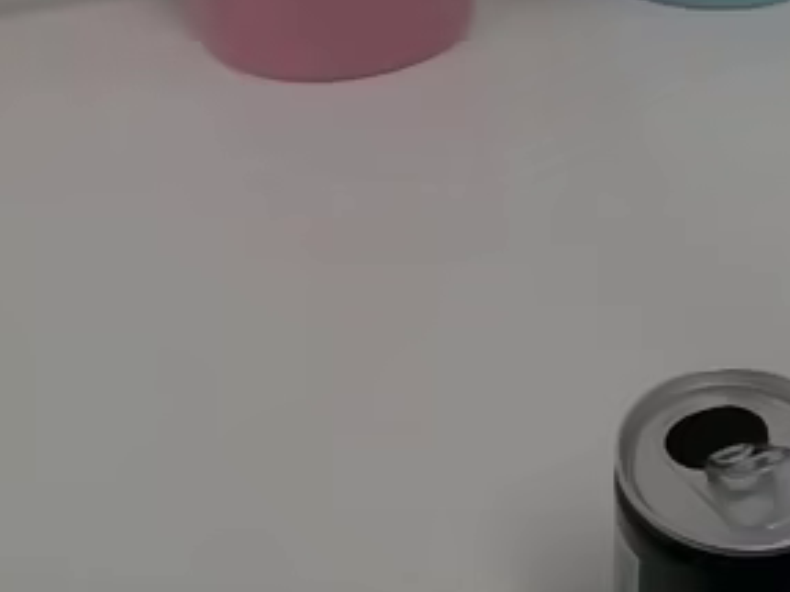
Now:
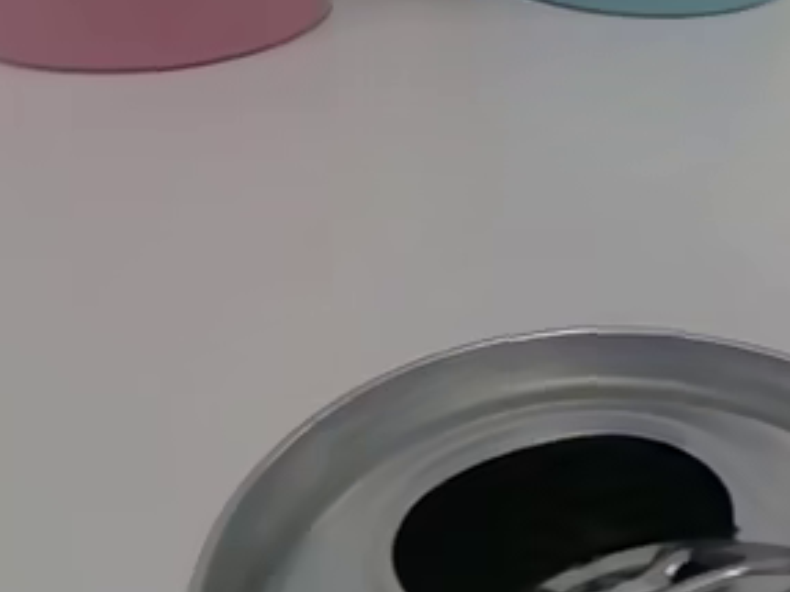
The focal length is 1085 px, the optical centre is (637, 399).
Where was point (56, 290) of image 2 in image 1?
[343, 263]
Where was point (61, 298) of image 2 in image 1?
[349, 269]
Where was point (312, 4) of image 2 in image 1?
[464, 12]
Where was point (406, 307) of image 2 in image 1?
[566, 273]
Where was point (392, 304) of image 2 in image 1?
[557, 271]
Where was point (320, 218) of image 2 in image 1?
[500, 204]
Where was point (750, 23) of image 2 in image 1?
out of view
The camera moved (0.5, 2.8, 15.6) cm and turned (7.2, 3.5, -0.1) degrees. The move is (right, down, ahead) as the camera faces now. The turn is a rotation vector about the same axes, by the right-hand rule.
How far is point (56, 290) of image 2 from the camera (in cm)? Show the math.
Same point in image 1: (343, 263)
Lens distortion: small
Corrected for the turn = (343, 263) rotated by (-7.2, -3.5, 0.1) degrees = (273, 398)
Parallax in x = 273 − 56 = 217 px
Pixels from centre = 273 − 637 = -364 px
Depth = (focal length × move right − pixels from centre × move ahead) / parallax = (1085 × 0.5 − (-364) × 15.6) / 217 = (542.5 − (-5678.4)) / 217 = 6220.9 / 217 = 28.7 cm
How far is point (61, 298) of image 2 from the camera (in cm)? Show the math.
Same point in image 1: (349, 269)
Lens distortion: small
Corrected for the turn = (349, 269) rotated by (-7.2, -3.5, 0.1) degrees = (279, 404)
Parallax in x = 279 − 61 = 218 px
Pixels from centre = 279 − 637 = -358 px
Depth = (focal length × move right − pixels from centre × move ahead) / parallax = (1085 × 0.5 − (-358) × 15.6) / 218 = (542.5 − (-5584.8)) / 218 = 6127.3 / 218 = 28.1 cm
